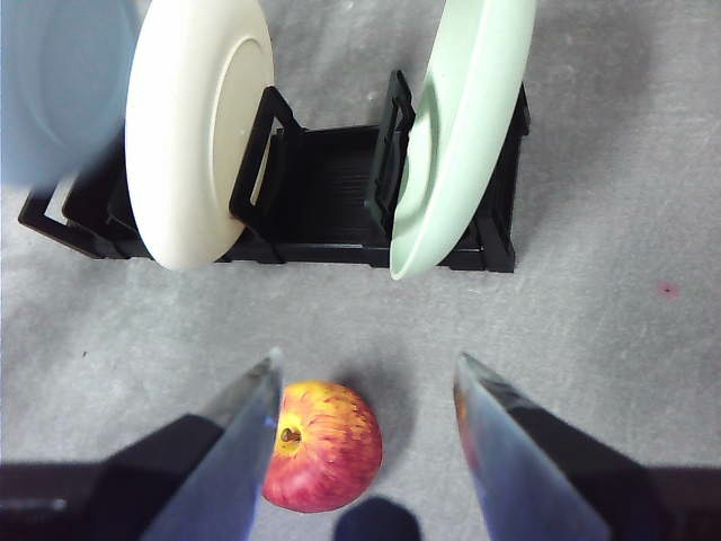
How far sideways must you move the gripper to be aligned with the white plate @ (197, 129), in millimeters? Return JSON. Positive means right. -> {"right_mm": -91}
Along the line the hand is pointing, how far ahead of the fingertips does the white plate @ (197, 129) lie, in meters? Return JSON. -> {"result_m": 0.165}
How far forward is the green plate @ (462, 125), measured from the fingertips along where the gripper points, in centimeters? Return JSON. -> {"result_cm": 8.7}
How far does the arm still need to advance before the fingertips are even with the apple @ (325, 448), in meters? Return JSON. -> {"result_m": 0.099}
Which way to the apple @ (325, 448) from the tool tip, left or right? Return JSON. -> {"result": "left"}
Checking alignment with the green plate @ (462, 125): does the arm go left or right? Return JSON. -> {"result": "right"}
